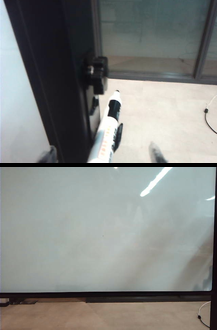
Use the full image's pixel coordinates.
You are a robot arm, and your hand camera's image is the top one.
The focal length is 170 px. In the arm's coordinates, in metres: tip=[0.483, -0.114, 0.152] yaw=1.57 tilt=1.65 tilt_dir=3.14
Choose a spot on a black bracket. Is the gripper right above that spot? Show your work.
Black bracket: pixel (97, 74)
Going straight down, the gripper lands at: (103, 158)
Offset right in the image ≈ -0.004 m
Offset up in the image ≈ 0.015 m
Image right, in the arm's axes = (cos(yaw), sin(yaw)) = (cos(1.57), sin(1.57)) = (0.001, 1.000)
Image up, in the arm's axes = (-sin(yaw), cos(yaw)) = (-1.000, 0.001)
Move = offset right × image right + offset up × image up = -0.004 × (0.001, 1.000) + 0.015 × (-1.000, 0.001) = (-0.015, -0.004) m
New position = tip + move = (0.483, -0.114) + (-0.015, -0.004) = (0.468, -0.118) m
Length of the move = √((-0.015)² + (-0.004)²) = 0.016 m
Lined up (within 0.02 m)? 0.016 < 0.02, so yes
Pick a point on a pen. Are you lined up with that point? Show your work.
Pen: pixel (108, 134)
Going straight down, the gripper lands at: (103, 158)
Offset right in the image ≈ 0.000 m
Offset up in the image ≈ 0.019 m
Image right, in the arm's axes = (cos(yaw), sin(yaw)) = (cos(1.57), sin(1.57)) = (0.001, 1.000)
Image up, in the arm's axes = (-sin(yaw), cos(yaw)) = (-1.000, 0.001)
Move = offset right × image right + offset up × image up = 0.000 × (0.001, 1.000) + 0.019 × (-1.000, 0.001) = (-0.019, 0.000) m
New position = tip + move = (0.483, -0.114) + (-0.019, 0.000) = (0.464, -0.114) m
Length of the move = √((-0.019)² + 0.000²) = 0.019 m
Lined up (within 0.02 m)? 0.019 < 0.02, so yes
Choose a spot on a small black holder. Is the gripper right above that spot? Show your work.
Small black holder: pixel (117, 136)
Going straight down, the gripper lands at: (103, 158)
Offset right in the image ≈ 0.007 m
Offset up in the image ≈ 0.022 m
Image right, in the arm's axes = (cos(yaw), sin(yaw)) = (cos(1.57), sin(1.57)) = (0.001, 1.000)
Image up, in the arm's axes = (-sin(yaw), cos(yaw)) = (-1.000, 0.001)
Move = offset right × image right + offset up × image up = 0.007 × (0.001, 1.000) + 0.022 × (-1.000, 0.001) = (-0.022, 0.007) m
New position = tip + move = (0.483, -0.114) + (-0.022, 0.007) = (0.461, -0.107) m
Length of the move = √((-0.022)² + 0.007²) = 0.023 m
Lined up (within 0.02 m)? 0.023 ≥ 0.02, so no
